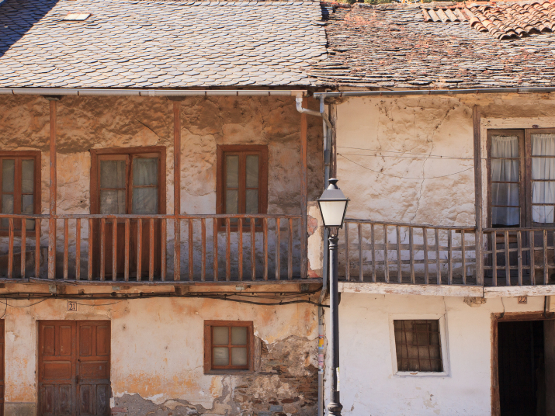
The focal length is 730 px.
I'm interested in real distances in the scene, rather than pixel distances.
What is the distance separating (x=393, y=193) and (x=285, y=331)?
2460mm

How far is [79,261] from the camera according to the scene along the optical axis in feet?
31.8

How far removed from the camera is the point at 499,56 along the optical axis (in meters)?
10.5

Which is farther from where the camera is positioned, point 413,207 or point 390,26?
point 390,26

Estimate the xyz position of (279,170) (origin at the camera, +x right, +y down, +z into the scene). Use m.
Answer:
(0.04, -0.55, 10.70)

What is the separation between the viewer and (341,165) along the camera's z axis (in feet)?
33.5

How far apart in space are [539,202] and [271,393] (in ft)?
15.4

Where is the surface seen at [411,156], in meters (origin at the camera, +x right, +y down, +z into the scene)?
(1.89, -0.73, 10.30)

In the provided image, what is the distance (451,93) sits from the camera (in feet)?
30.0

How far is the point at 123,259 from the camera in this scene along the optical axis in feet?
35.2

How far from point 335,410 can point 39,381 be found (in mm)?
5092

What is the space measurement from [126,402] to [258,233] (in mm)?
2989

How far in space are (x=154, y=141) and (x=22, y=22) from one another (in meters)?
3.69

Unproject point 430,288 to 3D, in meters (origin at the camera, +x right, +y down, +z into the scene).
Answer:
(1.96, 1.03, 9.31)

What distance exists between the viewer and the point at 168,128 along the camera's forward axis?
10.8 m

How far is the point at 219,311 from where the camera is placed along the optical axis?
1012cm

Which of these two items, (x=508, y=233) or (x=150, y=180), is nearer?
(x=508, y=233)

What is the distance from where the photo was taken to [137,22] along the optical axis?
12.5 m

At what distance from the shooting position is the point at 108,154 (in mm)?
10998

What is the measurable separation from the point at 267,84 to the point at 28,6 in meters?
6.51
